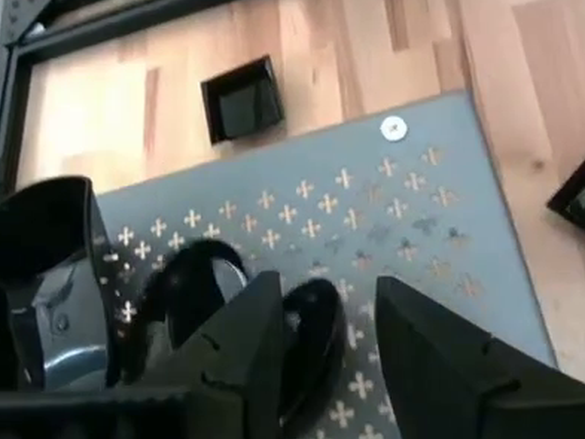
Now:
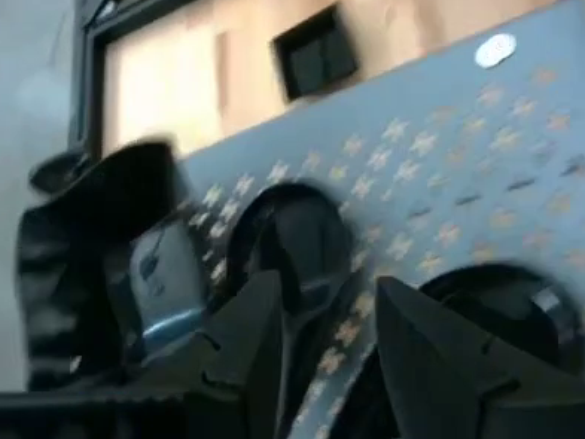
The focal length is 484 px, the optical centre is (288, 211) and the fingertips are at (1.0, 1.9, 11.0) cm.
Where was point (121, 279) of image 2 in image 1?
[25, 312]
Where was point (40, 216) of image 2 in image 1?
out of view
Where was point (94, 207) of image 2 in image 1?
[2, 238]
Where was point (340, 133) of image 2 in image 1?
[255, 187]
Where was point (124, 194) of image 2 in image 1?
[36, 227]
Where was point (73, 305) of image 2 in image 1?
out of view
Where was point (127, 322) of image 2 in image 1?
[27, 356]
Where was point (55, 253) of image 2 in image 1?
out of view
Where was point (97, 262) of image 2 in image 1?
out of view
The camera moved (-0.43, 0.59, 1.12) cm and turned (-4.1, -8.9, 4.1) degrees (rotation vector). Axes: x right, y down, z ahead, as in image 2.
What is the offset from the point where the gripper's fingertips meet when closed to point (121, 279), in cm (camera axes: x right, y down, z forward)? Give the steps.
In image 1: (25, 312)
Lens distortion: small
With the camera's turn undone = (25, 312) rotated by (4.1, 8.9, -4.1) degrees = (124, 285)
Shift in y = 285 - 279 = 6 px, too small to triangulate
Estimated depth ≈ 20.5 cm
Right of the camera = (x - centre x) * depth / focal length = (121 - 288) * 20.5 / 484 = -7.1 cm
Down from the camera = (y - centre y) * depth / focal length = (279 - 211) * 20.5 / 484 = 2.9 cm
Offset = (right, down, depth) - fingertips = (-7.1, 2.9, 20.5) - (1.0, 1.9, 11.0) = (-8.1, 1.0, 9.5) cm
Is that point where the fingertips would close? no
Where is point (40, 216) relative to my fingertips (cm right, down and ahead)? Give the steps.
In image 1: out of view, so can't triangulate
Estimated depth ≈ 19.3 cm
Right of the camera = (x - centre x) * depth / focal length = (40 - 288) * 19.3 / 484 = -9.9 cm
Down from the camera = (y - centre y) * depth / focal length = (216 - 211) * 19.3 / 484 = 0.2 cm
Offset = (right, down, depth) - fingertips = (-9.9, 0.2, 19.3) - (1.0, 1.9, 11.0) = (-10.9, -1.7, 8.3) cm
Is that point where the fingertips would close? no
